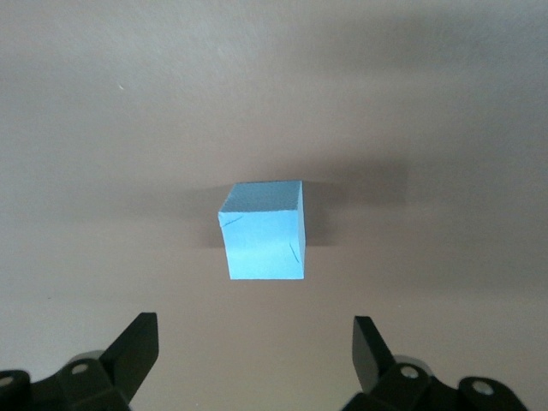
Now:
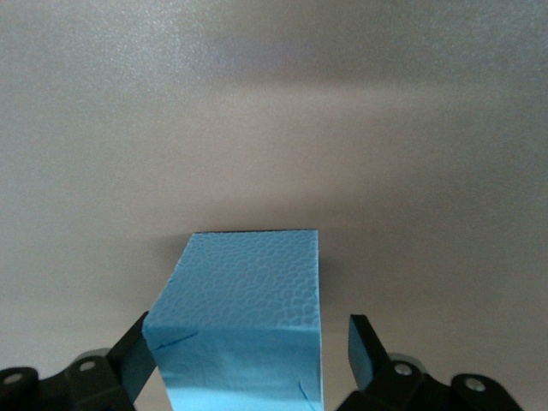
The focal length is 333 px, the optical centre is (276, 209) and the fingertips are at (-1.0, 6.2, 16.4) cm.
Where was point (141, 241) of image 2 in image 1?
[204, 189]
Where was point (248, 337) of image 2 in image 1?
[266, 218]
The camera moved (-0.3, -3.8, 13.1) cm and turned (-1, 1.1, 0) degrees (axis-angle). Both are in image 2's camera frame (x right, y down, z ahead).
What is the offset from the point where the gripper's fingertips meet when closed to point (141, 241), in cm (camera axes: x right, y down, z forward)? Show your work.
Same point in image 1: (204, 189)
Lens distortion: small
With the camera's turn undone = (204, 189) rotated by (1, -1.1, 0) degrees = (197, 183)
Shift in y = 183 − 241 = -58 px
Pixels from centre = 183 − 209 = -26 px
Depth = (focal length × move down − pixels from centre × move ahead) / shift = (333 × (-3.8) − (-26) × 13.1) / (-58) = (-1265.4 − (-340.6)) / (-58) = -924.8 / (-58) = 15.9 cm
Right of the camera = (x − centre x) × depth / focal length = (141 − 276) × 15.9 / 333 = -6.4 cm
Down from the camera = (y − centre y) × depth / focal length = (241 − 209) × 15.9 / 333 = 1.5 cm
From the fingertips = (right, down, depth) − fingertips = (-6.4, 1.5, 15.9) − (-1.0, 6.2, 16.4) = (-5.4, -4.7, -0.5) cm
If I closed now, would that point be between the fingertips? no
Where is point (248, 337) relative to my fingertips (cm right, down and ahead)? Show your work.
Same point in image 1: (266, 218)
Lens distortion: small
With the camera's turn undone = (266, 218) rotated by (1, -1.1, 0) degrees = (260, 212)
Shift in y = 212 − 337 = -125 px
Pixels from centre = 212 − 209 = 3 px
Depth = (focal length × move down − pixels from centre × move ahead) / shift = (333 × (-3.8) − 3 × 13.1) / (-125) = (-1265.4 − 39.3) / (-125) = -1304.7 / (-125) = 10.4 cm
Right of the camera = (x − centre x) × depth / focal length = (248 − 276) × 10.4 / 333 = -0.9 cm
Down from the camera = (y − centre y) × depth / focal length = (337 − 209) × 10.4 / 333 = 4.0 cm
From the fingertips = (right, down, depth) − fingertips = (-0.9, 4.0, 10.4) − (-1.0, 6.2, 16.4) = (0.1, -2.2, -6.0) cm
If I closed now, would that point be between the fingertips? no
